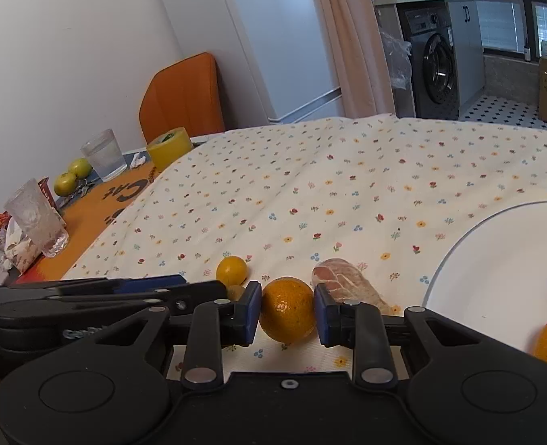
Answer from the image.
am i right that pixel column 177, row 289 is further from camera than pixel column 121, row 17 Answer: no
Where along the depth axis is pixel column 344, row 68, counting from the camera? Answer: about 39.7 in
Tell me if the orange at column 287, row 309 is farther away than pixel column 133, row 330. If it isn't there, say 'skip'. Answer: yes
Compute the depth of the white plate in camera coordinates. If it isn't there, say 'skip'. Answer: about 5.7 in
